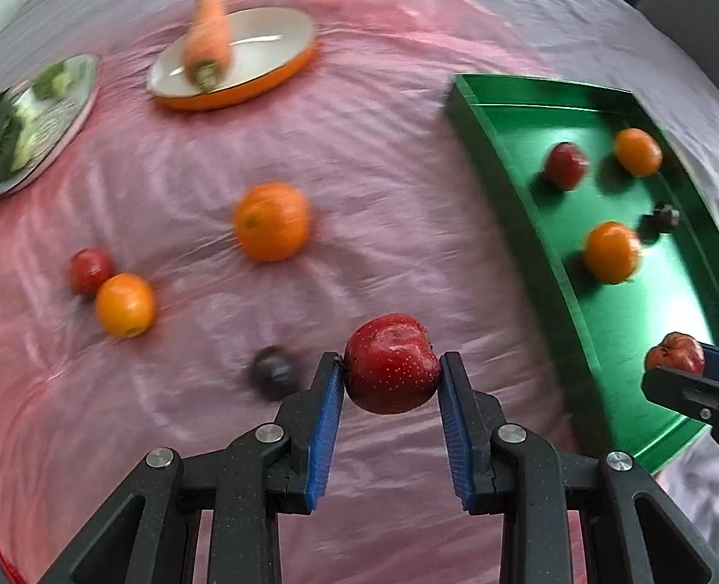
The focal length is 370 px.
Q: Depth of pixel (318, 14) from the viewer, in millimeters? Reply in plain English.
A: In camera coordinates, pixel (318, 14) has a depth of 312 millimeters.
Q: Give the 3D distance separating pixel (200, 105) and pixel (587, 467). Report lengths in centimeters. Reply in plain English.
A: The 3D distance between pixel (200, 105) and pixel (587, 467) comes to 32.6 centimeters.
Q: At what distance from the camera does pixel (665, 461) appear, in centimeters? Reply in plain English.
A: The camera sees pixel (665, 461) at a depth of 14.3 centimeters.
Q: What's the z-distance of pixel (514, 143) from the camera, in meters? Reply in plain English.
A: Pixel (514, 143) lies at roughly 0.252 meters from the camera.
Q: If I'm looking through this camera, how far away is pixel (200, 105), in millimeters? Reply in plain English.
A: The range from the camera to pixel (200, 105) is 255 millimeters.
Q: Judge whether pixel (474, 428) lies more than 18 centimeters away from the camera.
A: no
